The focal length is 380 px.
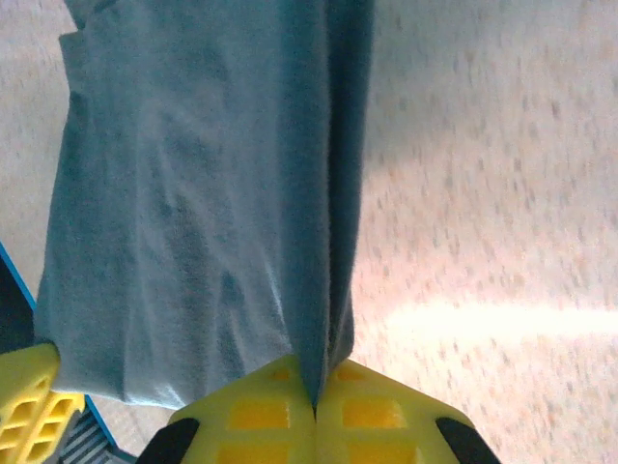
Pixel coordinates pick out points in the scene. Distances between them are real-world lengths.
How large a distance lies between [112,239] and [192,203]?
5.8 centimetres

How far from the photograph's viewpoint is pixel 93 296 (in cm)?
20.5

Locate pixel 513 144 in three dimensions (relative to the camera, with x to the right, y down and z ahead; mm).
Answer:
(78, -35, 144)

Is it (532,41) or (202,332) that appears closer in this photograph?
(532,41)

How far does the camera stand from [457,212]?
166 millimetres

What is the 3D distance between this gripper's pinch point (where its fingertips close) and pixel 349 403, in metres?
0.025

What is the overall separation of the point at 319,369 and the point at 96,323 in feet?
0.548

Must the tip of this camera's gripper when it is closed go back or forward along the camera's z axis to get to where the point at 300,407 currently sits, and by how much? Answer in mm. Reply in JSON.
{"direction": "back", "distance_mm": 26}

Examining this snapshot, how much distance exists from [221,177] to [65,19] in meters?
0.197

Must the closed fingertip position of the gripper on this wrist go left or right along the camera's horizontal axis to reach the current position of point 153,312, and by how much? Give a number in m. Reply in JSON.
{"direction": "left", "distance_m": 0.084}

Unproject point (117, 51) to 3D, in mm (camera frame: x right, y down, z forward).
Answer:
(-103, -98, 200)

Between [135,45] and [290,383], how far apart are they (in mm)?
188

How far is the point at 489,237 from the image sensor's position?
0.162 meters

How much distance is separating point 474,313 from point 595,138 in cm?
8.9

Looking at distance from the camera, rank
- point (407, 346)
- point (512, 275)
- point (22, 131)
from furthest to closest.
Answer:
1. point (22, 131)
2. point (407, 346)
3. point (512, 275)

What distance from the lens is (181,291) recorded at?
19.5 centimetres

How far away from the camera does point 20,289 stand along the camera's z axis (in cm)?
61.3

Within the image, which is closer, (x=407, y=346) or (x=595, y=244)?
(x=595, y=244)

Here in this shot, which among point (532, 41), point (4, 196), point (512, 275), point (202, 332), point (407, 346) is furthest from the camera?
point (4, 196)

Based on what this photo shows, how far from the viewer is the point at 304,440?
57 millimetres

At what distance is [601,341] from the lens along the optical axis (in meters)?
0.154

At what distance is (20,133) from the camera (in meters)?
0.374

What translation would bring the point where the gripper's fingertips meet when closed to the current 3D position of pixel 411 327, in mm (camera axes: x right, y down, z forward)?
(53, 15, 110)

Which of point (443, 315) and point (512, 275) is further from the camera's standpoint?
point (443, 315)

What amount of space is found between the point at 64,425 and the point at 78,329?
61mm

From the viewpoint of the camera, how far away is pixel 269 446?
0.188 feet

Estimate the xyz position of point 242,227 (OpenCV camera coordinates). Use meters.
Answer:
(-0.033, -0.004, 0.185)
